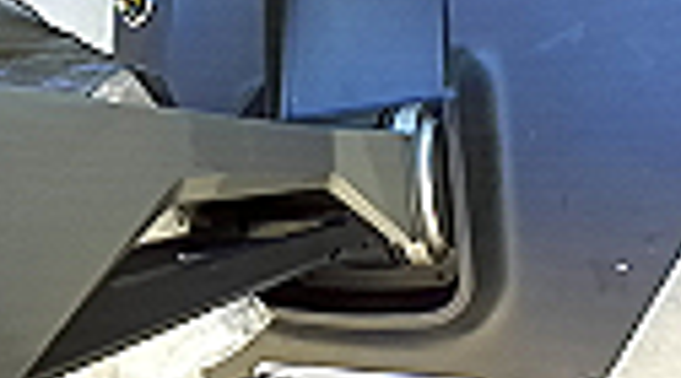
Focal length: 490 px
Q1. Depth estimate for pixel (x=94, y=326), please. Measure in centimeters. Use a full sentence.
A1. Pixel (x=94, y=326) has a depth from the camera of 16 cm.

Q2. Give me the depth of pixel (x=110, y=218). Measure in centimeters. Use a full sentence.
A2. Pixel (x=110, y=218) sits 15 cm from the camera.

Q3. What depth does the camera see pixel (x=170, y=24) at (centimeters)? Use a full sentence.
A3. In this image, the depth of pixel (x=170, y=24) is roughly 56 cm.

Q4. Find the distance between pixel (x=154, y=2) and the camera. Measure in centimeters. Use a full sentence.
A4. As far as I can tell, pixel (x=154, y=2) is 57 cm from the camera.

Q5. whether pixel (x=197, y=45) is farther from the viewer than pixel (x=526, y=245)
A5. yes

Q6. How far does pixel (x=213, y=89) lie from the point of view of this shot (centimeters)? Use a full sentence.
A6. Pixel (x=213, y=89) has a depth from the camera of 53 cm.

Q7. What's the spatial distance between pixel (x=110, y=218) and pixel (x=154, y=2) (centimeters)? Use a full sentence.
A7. The distance separating pixel (x=110, y=218) and pixel (x=154, y=2) is roughly 50 cm.

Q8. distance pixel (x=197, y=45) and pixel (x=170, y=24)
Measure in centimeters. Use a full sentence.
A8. As the crow flies, pixel (x=197, y=45) to pixel (x=170, y=24) is 5 cm.

